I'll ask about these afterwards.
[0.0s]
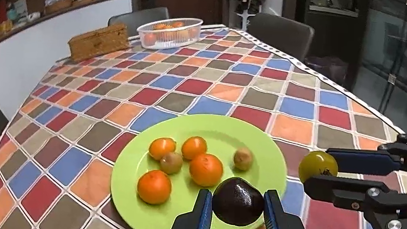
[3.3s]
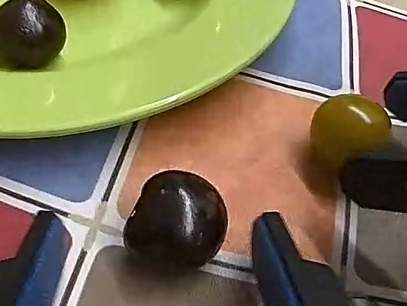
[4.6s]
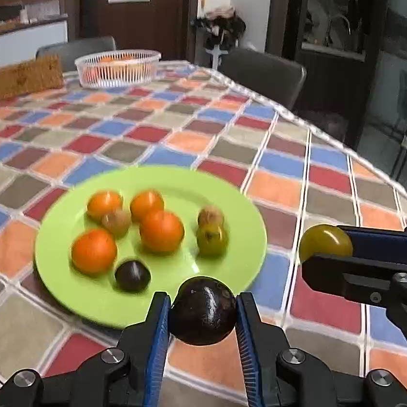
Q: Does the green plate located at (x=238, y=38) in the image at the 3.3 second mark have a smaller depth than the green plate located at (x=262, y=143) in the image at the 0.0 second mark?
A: Yes.
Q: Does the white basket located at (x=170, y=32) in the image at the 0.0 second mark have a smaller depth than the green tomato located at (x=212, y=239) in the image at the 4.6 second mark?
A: No.
